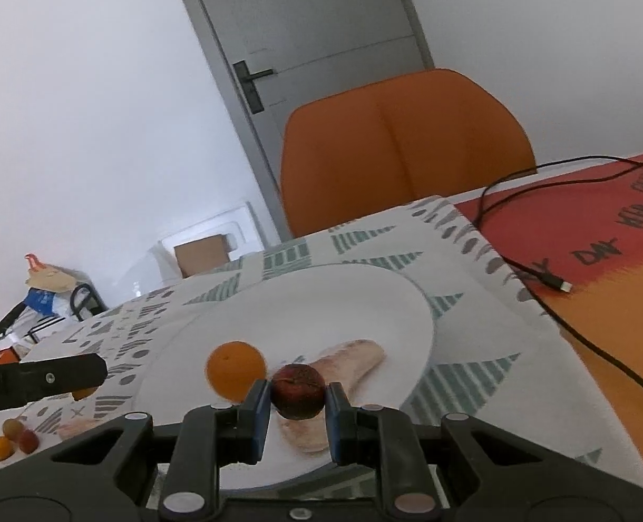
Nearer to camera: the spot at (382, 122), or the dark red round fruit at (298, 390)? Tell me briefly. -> Looks like the dark red round fruit at (298, 390).
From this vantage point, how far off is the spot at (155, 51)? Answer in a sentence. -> Its depth is about 1.424 meters.
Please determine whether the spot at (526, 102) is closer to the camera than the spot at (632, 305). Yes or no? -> No.
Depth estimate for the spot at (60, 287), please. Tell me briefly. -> 1.633 meters.
